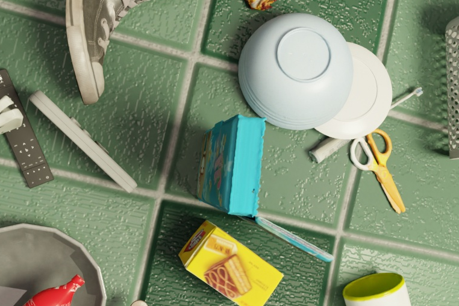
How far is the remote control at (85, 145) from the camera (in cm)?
63.7
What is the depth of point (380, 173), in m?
0.756
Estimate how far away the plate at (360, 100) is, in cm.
73.3
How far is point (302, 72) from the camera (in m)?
0.645
